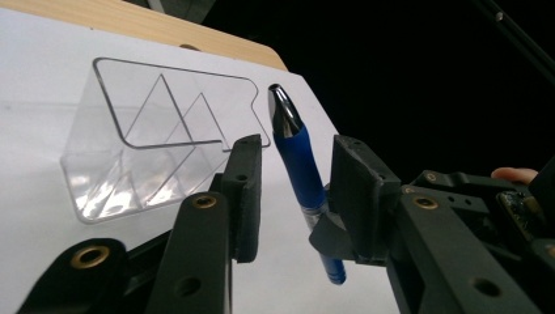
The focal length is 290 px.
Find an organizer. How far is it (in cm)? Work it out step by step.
Position in the image: (164, 117)
Opposite edges: (66, 147), (253, 102)
Span in pixels = sqrt((253 - 66)**2 + (147 - 102)**2) = 192 px
Physical span ~ 14.5 cm
Depth = focal length * physical span / span in pixels = 290 * 14.5 / 192 = 21.9 cm
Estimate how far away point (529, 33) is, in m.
0.809
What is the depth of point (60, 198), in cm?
20.0
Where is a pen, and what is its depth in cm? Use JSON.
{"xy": [292, 139], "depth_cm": 9.6}
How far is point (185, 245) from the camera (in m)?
0.057
